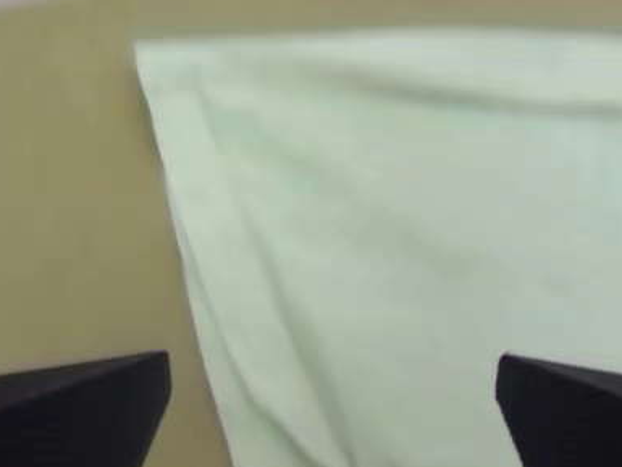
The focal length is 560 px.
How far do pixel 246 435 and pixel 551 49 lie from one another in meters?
0.359

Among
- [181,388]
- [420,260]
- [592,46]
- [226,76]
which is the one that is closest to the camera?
[181,388]

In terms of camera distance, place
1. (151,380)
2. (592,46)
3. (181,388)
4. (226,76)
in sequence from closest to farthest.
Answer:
1. (151,380)
2. (181,388)
3. (226,76)
4. (592,46)

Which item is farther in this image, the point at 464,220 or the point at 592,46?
the point at 592,46

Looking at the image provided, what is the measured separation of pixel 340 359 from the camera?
265mm

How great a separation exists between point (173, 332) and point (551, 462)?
206 mm

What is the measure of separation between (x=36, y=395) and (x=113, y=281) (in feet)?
0.687

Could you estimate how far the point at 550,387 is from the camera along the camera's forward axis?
8.4cm

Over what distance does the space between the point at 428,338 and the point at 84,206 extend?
0.632 ft

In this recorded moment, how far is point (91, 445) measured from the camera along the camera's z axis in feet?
0.253

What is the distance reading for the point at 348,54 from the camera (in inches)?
13.93

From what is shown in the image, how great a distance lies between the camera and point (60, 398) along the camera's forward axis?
0.069m

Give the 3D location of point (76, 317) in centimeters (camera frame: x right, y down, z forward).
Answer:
(-11.4, 4.1, 25.4)

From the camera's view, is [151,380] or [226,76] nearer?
[151,380]

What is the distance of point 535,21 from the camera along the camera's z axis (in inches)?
16.07

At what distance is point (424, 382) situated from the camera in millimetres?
266

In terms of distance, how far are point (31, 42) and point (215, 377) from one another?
0.819ft

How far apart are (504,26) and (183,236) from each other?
29.5cm

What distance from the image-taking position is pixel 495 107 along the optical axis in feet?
1.163

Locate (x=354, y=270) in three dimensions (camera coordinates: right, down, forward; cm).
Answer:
(2.2, 1.9, 28.7)

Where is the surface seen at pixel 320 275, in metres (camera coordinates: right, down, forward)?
(0.005, 0.021, 0.283)

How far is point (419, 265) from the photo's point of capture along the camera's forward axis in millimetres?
294

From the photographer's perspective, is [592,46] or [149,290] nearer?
[149,290]
